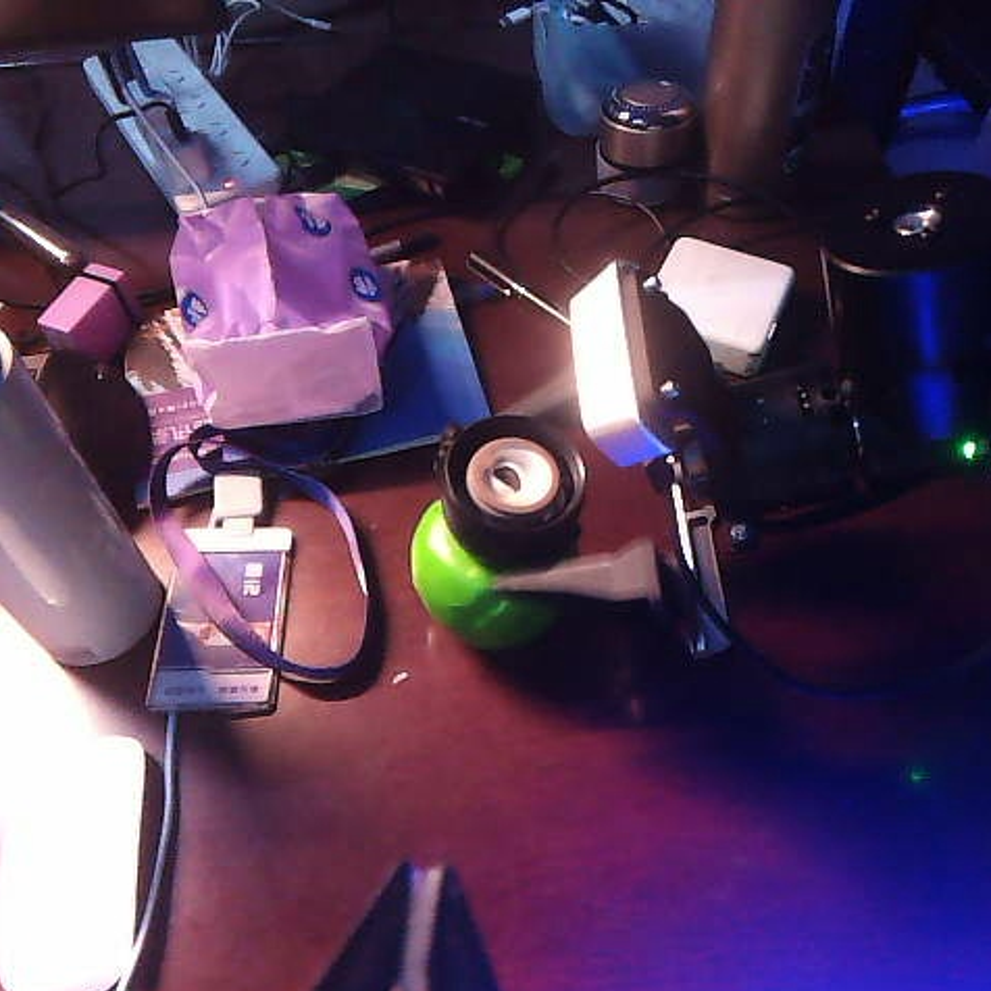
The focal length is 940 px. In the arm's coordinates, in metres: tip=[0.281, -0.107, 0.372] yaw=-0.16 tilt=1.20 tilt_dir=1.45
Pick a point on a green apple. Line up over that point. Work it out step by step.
Green apple: at (465, 590)
Going straight down, the gripper lands: below the image
Gap right in the image ~ -0.037 m
Gap up in the image ~ 0.211 m
Image right, in the arm's axes = (cos(yaw), sin(yaw)) = (cos(-0.16), sin(-0.16)) = (0.987, -0.159)
Image up, in the arm's axes = (-sin(yaw), cos(yaw)) = (0.159, 0.987)
Move = gap right * image right + gap up * image up = -0.037 * (0.987, -0.159) + 0.211 * (0.159, 0.987) = (-0.003, 0.214) m
Target = tip + move = (0.281, -0.107) + (-0.003, 0.214) = (0.278, 0.107) m
Distance to move = sqrt((-0.003)**2 + 0.214**2) = 0.214 m
Lined up already (within 0.02 m)? 0.214 >= 0.02, so no
